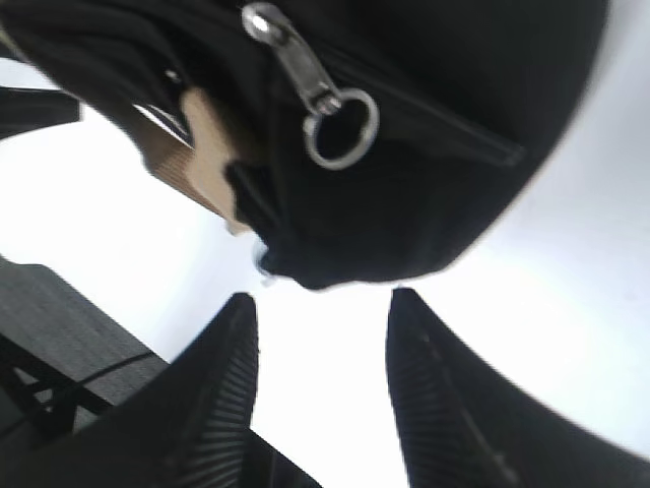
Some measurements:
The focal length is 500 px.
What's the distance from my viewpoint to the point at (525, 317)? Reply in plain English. That's 289 millimetres.
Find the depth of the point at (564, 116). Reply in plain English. Roughly 257 millimetres from the viewpoint.
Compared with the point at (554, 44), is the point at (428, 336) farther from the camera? Nope.
